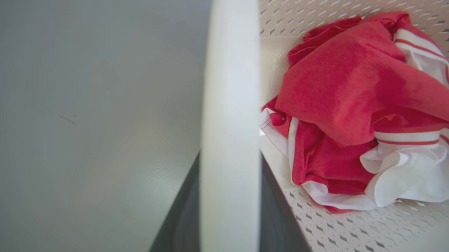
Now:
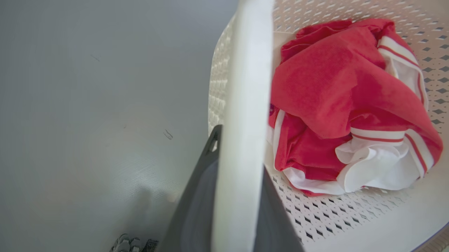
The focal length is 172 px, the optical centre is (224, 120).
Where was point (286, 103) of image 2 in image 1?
moved
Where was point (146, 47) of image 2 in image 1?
[156, 85]
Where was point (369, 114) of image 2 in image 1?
moved
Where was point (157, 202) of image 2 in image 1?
out of view
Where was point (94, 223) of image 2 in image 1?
out of view
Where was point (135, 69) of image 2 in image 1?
[141, 128]
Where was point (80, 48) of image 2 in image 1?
[40, 103]
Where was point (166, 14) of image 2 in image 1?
[188, 18]
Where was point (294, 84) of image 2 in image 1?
moved
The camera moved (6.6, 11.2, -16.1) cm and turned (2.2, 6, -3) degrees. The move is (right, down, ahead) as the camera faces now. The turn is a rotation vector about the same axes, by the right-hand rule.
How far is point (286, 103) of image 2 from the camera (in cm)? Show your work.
In image 1: it moved, so can't triangulate
Depth ≈ 17.3 cm
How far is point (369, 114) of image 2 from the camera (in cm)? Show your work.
In image 1: it moved, so can't triangulate
Depth ≈ 17.3 cm
